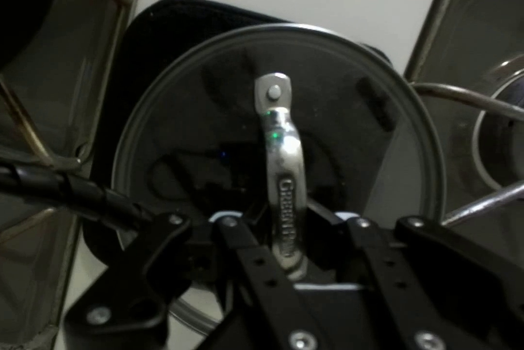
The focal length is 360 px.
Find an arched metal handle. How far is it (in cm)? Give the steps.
Position in the image: (284, 155)
Endpoints: (266, 179), (305, 174)
Size in the image = sqrt((305 - 266)^2 + (179 - 174)^2) = 39 px
Actual size: about 1.6 cm
Depth = focal length * actual size / size in the image = 360 * 1.6 / 39 = 14.8 cm
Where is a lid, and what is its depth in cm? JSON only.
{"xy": [204, 112], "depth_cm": 18.8}
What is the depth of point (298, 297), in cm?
8.4
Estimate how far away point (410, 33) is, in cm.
21.5
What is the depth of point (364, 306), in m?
0.086
